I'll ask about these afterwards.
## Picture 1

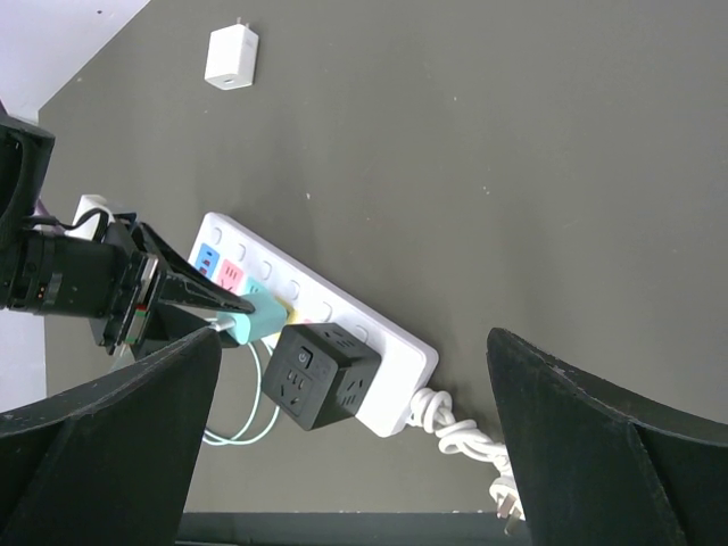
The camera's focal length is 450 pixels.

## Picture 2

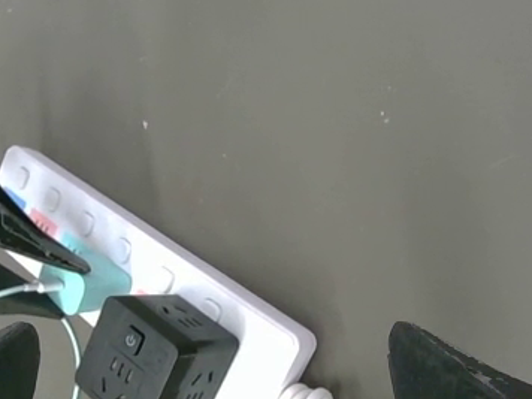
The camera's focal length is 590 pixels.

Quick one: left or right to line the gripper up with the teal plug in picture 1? Left.
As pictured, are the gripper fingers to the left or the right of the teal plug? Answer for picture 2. Right.
